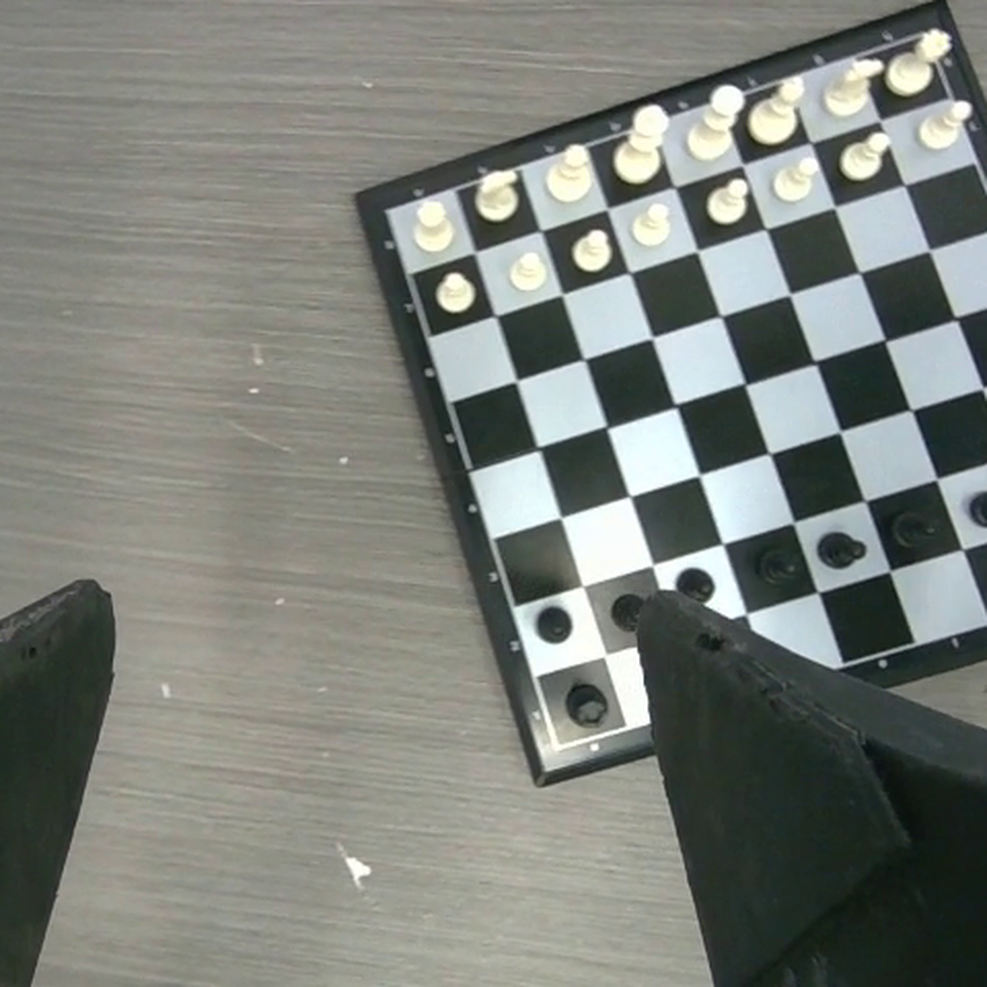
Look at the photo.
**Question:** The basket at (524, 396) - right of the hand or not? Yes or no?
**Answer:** No basket in view, so I can't say.

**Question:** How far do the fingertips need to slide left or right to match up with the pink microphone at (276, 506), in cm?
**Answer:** I can't tell, because I don't see any pink microphone.

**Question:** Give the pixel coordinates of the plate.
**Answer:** I'd need a view that shows the plate, and this one doesn't.

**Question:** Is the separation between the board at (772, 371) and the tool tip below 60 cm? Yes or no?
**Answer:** Yes.

